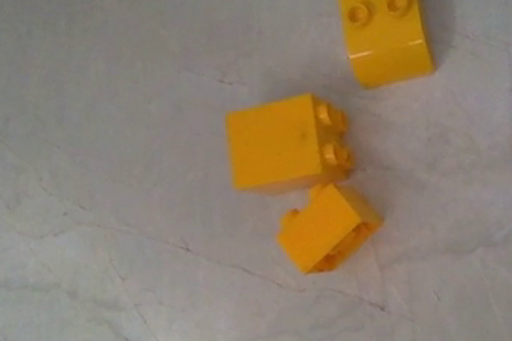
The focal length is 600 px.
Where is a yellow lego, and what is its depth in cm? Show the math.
Location: (387, 47)
Edges: (341, 16), (418, 2)
Span in the image = √((418 − 341)² + (16 − 2)²) = 78 px
Actual span ≈ 3.0 cm
Distance from the camera = focal length × actual span / span in the image = 600 × 3.0 / 78 = 23.1 cm
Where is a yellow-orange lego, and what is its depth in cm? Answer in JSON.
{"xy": [320, 236], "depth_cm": 22.5}
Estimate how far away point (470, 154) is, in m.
0.239
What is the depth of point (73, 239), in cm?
30.3
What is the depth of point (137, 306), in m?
0.287
